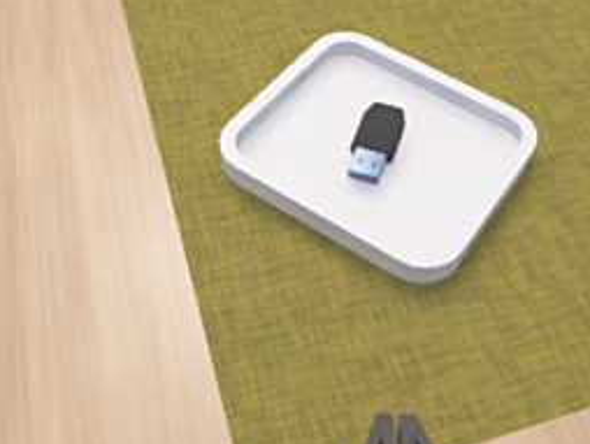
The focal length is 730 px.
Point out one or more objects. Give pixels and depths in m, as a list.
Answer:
- tray [428,168]: 0.274 m
- plug [375,140]: 0.273 m

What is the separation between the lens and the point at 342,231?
251mm

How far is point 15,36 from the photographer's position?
0.32 metres

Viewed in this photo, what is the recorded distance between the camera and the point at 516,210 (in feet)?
0.87

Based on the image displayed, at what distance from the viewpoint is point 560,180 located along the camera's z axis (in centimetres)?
27.4

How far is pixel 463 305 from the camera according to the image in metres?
0.24

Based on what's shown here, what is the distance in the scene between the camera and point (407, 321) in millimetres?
239
